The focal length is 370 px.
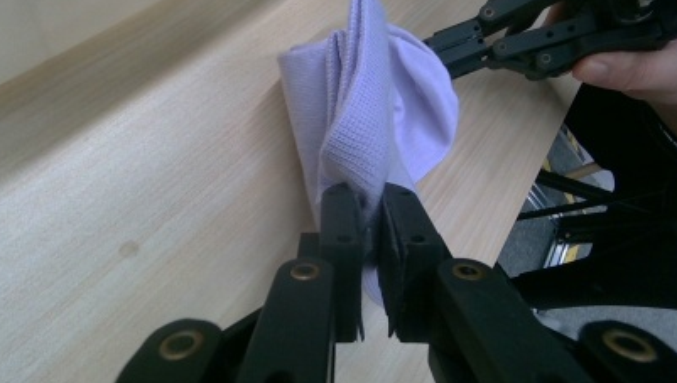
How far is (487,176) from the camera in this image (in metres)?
0.236

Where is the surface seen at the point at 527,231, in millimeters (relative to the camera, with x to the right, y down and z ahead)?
(753, 162, 1470)

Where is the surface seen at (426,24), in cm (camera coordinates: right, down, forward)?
(5.6, -10.7, 23.5)

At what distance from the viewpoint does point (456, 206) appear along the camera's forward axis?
218 millimetres

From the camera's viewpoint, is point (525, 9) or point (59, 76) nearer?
point (59, 76)

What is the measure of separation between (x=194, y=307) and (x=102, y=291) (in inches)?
1.27

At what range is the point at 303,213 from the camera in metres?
0.169

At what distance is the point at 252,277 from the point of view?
0.499ft

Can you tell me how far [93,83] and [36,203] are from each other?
48 mm

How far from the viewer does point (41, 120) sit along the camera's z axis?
126 millimetres

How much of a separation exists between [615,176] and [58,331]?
200.8 centimetres

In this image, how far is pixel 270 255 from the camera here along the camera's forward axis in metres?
0.158

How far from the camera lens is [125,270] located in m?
0.131

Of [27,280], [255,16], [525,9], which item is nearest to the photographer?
[27,280]

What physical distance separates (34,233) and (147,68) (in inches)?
2.89

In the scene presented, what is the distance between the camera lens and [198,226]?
145mm

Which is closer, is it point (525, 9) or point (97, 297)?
point (97, 297)
